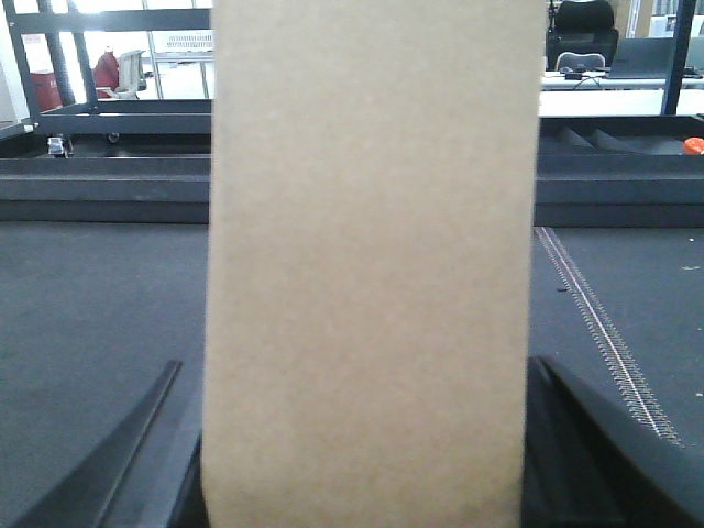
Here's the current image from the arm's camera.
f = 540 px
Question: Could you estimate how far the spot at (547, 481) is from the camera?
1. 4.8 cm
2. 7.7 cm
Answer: 2

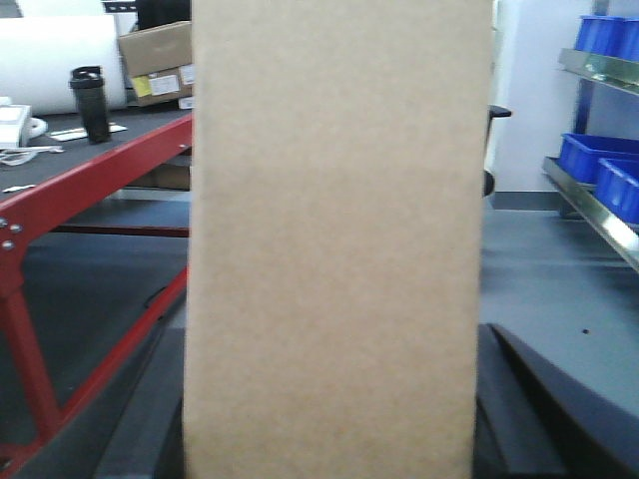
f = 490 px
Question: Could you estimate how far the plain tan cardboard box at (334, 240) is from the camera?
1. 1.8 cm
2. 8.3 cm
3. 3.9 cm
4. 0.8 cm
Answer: 2

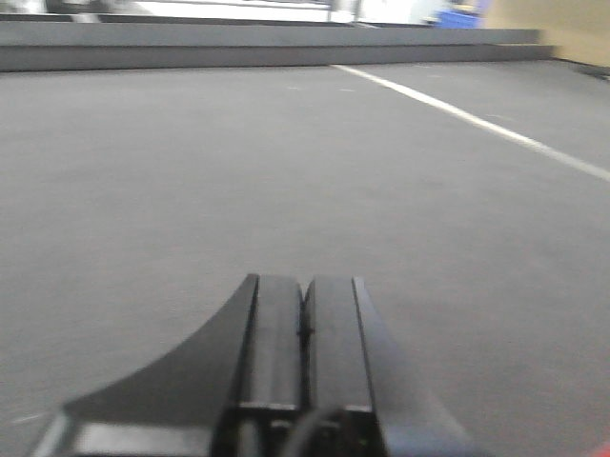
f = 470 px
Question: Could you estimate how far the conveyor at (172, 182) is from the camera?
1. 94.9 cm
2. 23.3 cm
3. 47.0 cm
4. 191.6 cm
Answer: 3

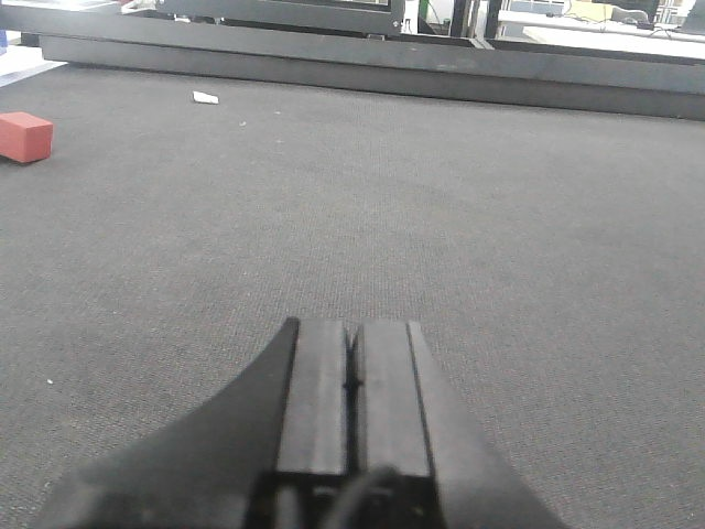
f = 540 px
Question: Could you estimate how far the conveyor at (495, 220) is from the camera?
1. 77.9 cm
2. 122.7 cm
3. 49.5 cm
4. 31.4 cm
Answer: 3

